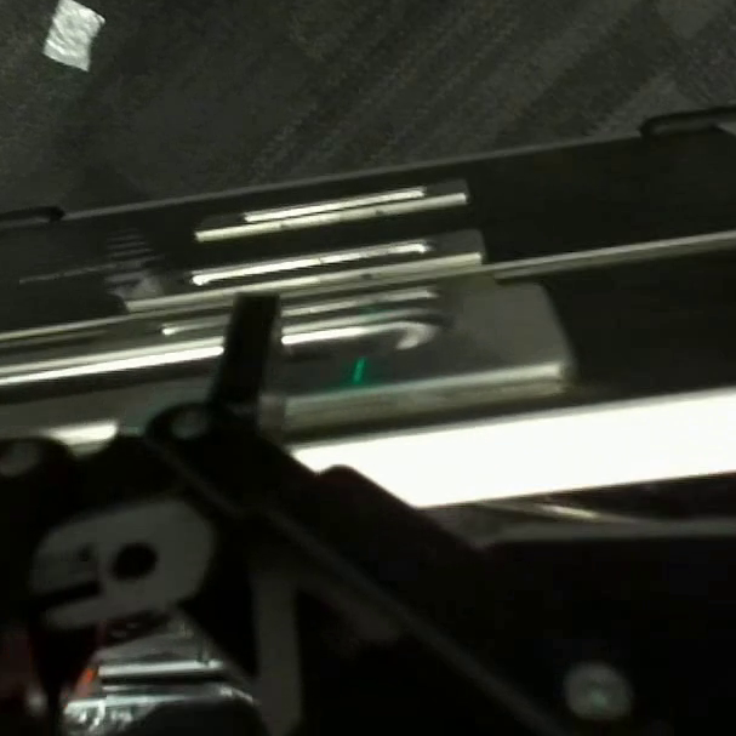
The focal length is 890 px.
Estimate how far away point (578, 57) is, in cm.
93.5
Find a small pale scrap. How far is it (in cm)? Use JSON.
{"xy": [76, 22], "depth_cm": 96.7}
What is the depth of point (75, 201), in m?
1.036
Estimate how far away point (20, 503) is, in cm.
9.7
